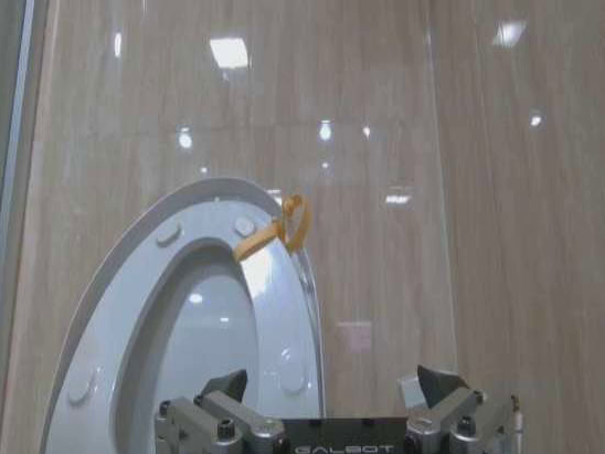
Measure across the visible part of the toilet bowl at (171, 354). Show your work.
Actual size ≈ 35.7 cm
Opposite edges: (73, 354), (320, 354)
Apparent size = 320 - 73 = 247 px
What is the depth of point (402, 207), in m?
0.87
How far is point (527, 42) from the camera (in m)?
0.52
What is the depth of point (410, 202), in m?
0.87
